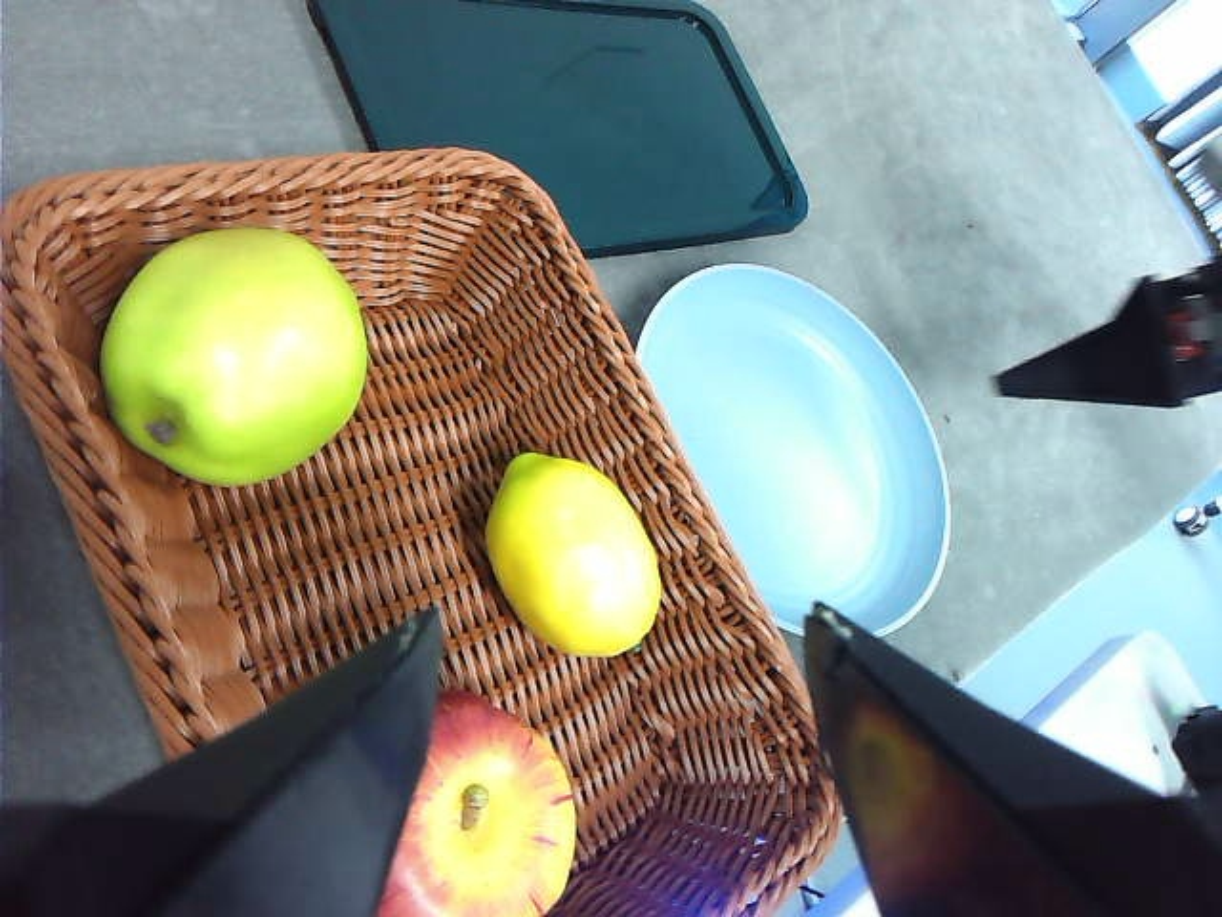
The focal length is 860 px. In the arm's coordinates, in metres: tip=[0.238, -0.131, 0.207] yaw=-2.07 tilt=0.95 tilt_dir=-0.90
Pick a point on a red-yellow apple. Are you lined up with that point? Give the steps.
Red-yellow apple: pixel (480, 830)
Where the gripper would land if it went straight down: (338, 794)
Offset right in the image ≈ 0.024 m
Offset up in the image ≈ -0.017 m
Image right, in the arm's axes = (cos(yaw), sin(yaw)) = (cos(-2.07), sin(-2.07)) = (-0.479, -0.878)
Image up, in the arm's axes = (-sin(yaw), cos(yaw)) = (0.878, -0.479)
Move = offset right · image right + offset up · image up = 0.024 · (-0.479, -0.878) + (-0.017) · (0.878, -0.479) = (-0.026, -0.013) m
Goal = tip + move = (0.238, -0.131) + (-0.026, -0.013) = (0.212, -0.144) m
Length of the move = √((-0.026)² + (-0.013)²) = 0.029 m
Lined up (within 0.02 m)? 0.029 ≥ 0.02, so no
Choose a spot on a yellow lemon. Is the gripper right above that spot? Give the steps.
Yellow lemon: pixel (573, 553)
Where the gripper would land if it went straight down: (338, 794)
Offset right in the image ≈ 0.054 m
Offset up in the image ≈ 0.072 m
Image right, in the arm's axes = (cos(yaw), sin(yaw)) = (cos(-2.07), sin(-2.07)) = (-0.479, -0.878)
Image up, in the arm's axes = (-sin(yaw), cos(yaw)) = (0.878, -0.479)
Move = offset right · image right + offset up · image up = 0.054 · (-0.479, -0.878) + 0.072 · (0.878, -0.479) = (0.037, -0.082) m
Goal = tip + move = (0.238, -0.131) + (0.037, -0.082) = (0.275, -0.213) m
Length of the move = √(0.037² + (-0.082)²) = 0.090 m
Lined up (within 0.02 m)? 0.090 ≥ 0.02, so no
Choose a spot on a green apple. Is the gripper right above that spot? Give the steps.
Green apple: pixel (235, 356)
Where the gripper would land if it went straight down: (338, 794)
Offset right in the image ≈ -0.061 m
Offset up in the image ≈ 0.103 m
Image right, in the arm's axes = (cos(yaw), sin(yaw)) = (cos(-2.07), sin(-2.07)) = (-0.479, -0.878)
Image up, in the arm's axes = (-sin(yaw), cos(yaw)) = (0.878, -0.479)
Move = offset right · image right + offset up · image up = -0.061 · (-0.479, -0.878) + 0.103 · (0.878, -0.479) = (0.120, 0.004) m
Goal = tip + move = (0.238, -0.131) + (0.120, 0.004) = (0.358, -0.127) m
Length of the move = √(0.120² + 0.004²) = 0.120 m
Lined up (within 0.02 m)? 0.120 ≥ 0.02, so no
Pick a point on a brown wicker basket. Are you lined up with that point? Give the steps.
Brown wicker basket: pixel (476, 363)
Where the gripper would land if it went straight down: (338, 794)
Offset right in the image ≈ 0.029 m
Offset up in the image ≈ 0.173 m
Image right, in the arm's axes = (cos(yaw), sin(yaw)) = (cos(-2.07), sin(-2.07)) = (-0.479, -0.878)
Image up, in the arm's axes = (-sin(yaw), cos(yaw)) = (0.878, -0.479)
Move = offset right · image right + offset up · image up = 0.029 · (-0.479, -0.878) + 0.173 · (0.878, -0.479) = (0.138, -0.108) m
Goal = tip + move = (0.238, -0.131) + (0.138, -0.108) = (0.376, -0.239) m
Length of the move = √(0.138² + (-0.108)²) = 0.175 m
Lined up (within 0.02 m)? 0.175 ≥ 0.02, so no
